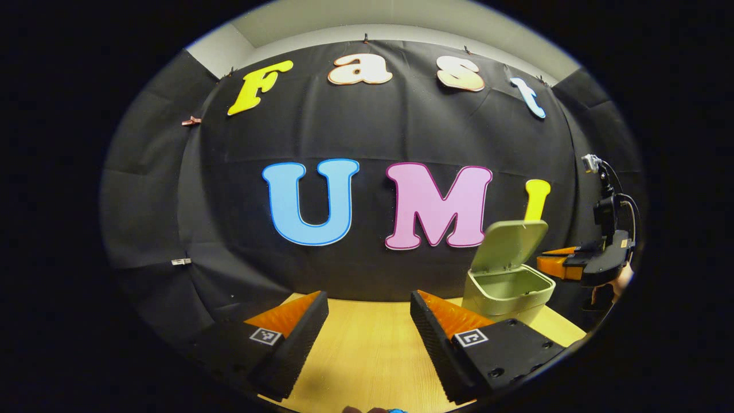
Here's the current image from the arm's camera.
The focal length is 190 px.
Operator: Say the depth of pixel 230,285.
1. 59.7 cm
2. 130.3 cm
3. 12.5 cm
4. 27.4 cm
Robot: 1
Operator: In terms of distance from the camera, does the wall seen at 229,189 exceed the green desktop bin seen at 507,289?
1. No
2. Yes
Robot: 2
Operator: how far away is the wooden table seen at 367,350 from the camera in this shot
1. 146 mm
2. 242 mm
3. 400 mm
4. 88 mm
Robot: 3
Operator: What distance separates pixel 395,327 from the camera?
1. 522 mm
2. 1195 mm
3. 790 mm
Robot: 1
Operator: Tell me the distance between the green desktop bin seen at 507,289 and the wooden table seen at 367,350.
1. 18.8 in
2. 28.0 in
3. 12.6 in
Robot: 1
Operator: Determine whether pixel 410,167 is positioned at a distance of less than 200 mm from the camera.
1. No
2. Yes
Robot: 1
